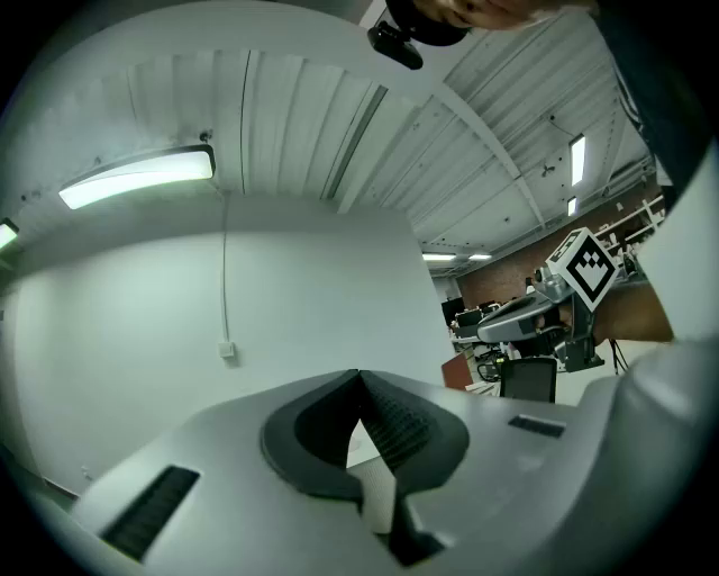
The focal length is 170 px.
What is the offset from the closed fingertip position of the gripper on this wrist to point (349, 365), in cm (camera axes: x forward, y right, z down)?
(107.7, -8.1, 52.1)

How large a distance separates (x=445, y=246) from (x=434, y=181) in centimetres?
230.6

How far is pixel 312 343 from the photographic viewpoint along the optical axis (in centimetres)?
112.6

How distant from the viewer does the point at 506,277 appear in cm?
460.5

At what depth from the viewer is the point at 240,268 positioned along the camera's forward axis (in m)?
1.064

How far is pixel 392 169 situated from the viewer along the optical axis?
4.926 ft

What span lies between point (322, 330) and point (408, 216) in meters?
2.021

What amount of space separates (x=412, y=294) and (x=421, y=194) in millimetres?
1291

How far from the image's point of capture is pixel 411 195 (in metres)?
1.912

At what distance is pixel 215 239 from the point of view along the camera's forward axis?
1027mm

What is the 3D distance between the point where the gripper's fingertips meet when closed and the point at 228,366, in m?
1.171

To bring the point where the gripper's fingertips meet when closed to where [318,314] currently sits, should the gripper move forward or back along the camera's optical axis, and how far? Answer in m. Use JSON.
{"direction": "forward", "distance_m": 1.107}

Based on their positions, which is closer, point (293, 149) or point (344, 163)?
point (293, 149)

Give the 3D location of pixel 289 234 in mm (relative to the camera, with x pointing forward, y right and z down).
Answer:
(1326, -590, -443)

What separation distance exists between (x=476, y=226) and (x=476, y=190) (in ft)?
4.184

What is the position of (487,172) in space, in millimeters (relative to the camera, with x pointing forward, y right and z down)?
(1632, 1636, -1479)

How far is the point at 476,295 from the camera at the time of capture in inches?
209.88

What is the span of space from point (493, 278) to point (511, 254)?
3.279 ft

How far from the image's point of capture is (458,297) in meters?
5.281

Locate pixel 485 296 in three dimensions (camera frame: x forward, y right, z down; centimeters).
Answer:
(510.8, 437.9, 31.4)

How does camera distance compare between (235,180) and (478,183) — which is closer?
(235,180)

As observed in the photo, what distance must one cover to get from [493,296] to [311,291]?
6144mm

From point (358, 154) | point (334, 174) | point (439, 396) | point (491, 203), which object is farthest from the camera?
point (491, 203)

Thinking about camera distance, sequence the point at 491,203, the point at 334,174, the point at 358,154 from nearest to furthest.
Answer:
the point at 358,154 < the point at 334,174 < the point at 491,203

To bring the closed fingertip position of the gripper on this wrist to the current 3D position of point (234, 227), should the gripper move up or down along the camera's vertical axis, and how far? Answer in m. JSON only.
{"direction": "up", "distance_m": 0.525}

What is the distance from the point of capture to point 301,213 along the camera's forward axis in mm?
1454

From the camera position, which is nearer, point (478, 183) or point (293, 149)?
point (293, 149)
